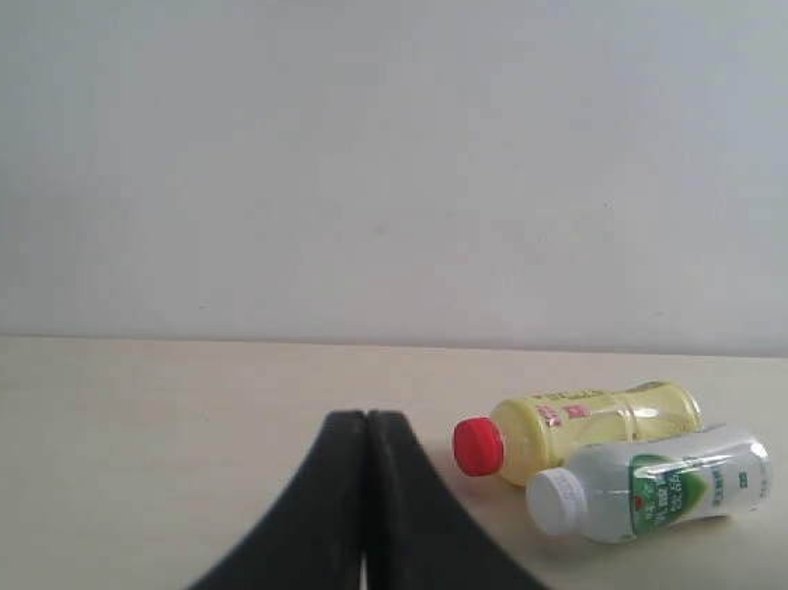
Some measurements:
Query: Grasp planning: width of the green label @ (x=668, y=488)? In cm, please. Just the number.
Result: 4.2
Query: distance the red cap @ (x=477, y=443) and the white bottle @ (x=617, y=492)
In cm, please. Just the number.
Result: 9.7
